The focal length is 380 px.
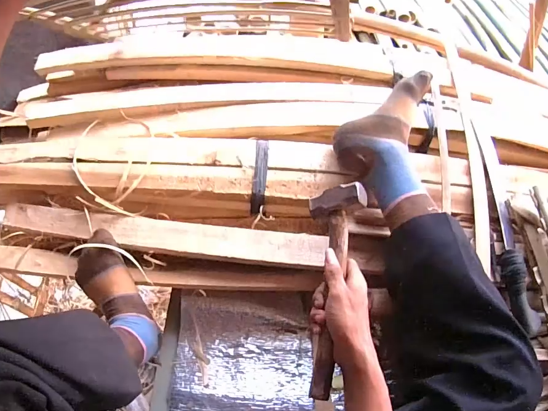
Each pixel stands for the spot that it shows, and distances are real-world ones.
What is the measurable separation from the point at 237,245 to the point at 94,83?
1.668 ft

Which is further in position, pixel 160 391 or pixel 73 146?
pixel 73 146

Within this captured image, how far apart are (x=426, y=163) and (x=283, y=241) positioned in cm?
28.1

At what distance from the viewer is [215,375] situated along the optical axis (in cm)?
57.8

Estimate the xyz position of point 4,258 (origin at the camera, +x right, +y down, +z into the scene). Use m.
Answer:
(-0.495, 0.088, 0.566)

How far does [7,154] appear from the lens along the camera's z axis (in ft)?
2.039

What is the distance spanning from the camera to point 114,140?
0.641 m

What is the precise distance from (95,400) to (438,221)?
19.07 inches

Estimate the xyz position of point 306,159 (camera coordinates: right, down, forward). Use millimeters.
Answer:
(55, -76, 624)

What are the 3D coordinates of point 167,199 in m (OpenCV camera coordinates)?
(-0.177, -0.011, 0.612)

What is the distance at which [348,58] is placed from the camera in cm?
70.7

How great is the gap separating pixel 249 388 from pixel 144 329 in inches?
7.94

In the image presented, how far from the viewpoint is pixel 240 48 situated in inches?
27.77

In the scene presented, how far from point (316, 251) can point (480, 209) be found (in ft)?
0.969

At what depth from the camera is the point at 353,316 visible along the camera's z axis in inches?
16.19

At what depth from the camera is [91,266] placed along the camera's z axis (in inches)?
21.39

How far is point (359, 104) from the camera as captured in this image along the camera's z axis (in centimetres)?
66.9

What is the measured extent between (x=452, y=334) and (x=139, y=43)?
75.5 centimetres

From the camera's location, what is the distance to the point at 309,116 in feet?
2.136
